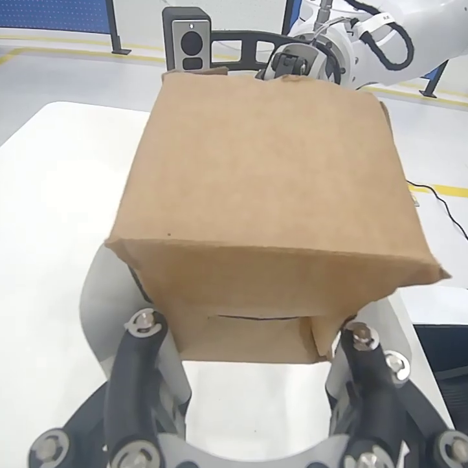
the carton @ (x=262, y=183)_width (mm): 74
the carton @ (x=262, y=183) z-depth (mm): 77
